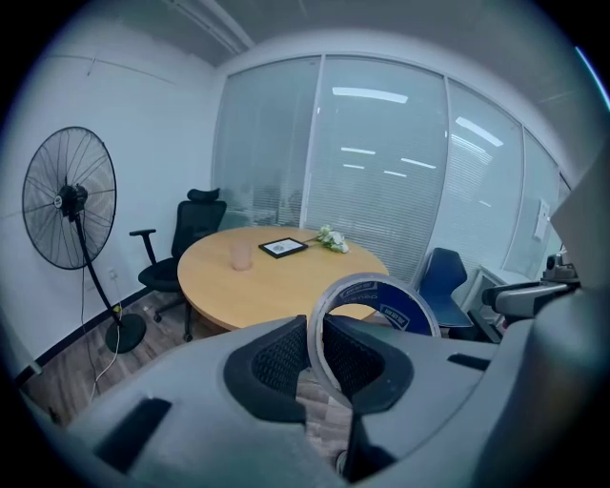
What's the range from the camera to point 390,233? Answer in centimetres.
105.4cm
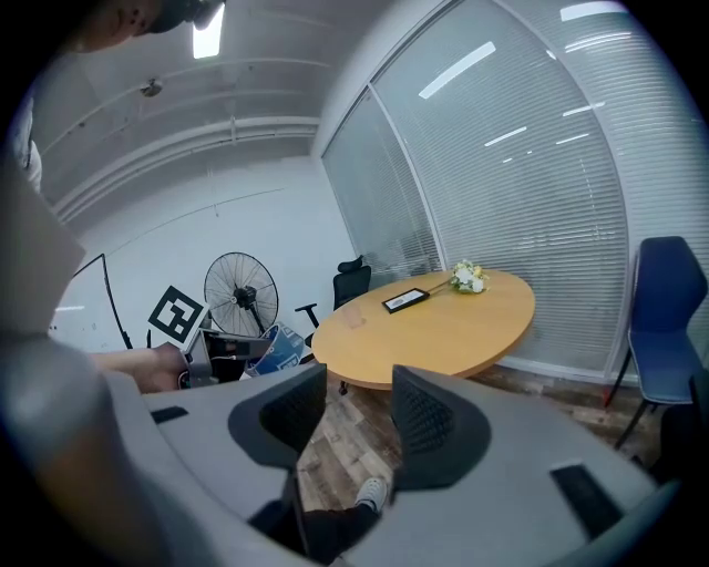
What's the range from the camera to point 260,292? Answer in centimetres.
149.2cm
